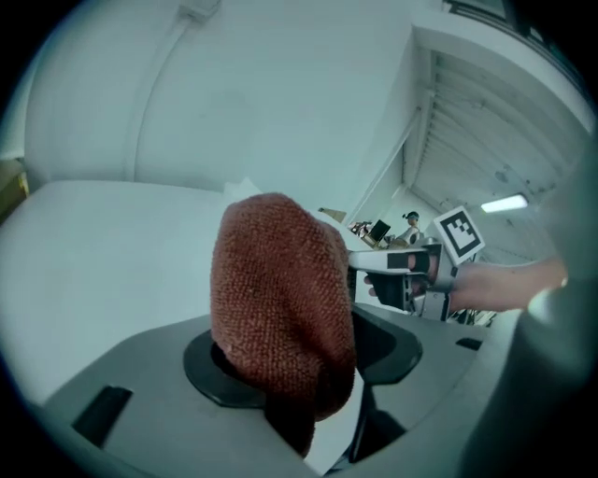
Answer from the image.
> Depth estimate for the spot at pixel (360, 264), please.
Its depth is about 0.173 meters.
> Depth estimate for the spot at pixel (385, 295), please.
Its depth is about 0.198 meters.
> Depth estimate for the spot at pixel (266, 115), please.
Its depth is about 0.398 meters.
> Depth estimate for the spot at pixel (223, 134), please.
Its depth is about 0.359 meters.
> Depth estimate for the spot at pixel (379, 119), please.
Its depth is about 0.838 meters.
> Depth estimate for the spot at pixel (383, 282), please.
Its depth is about 0.197 meters.
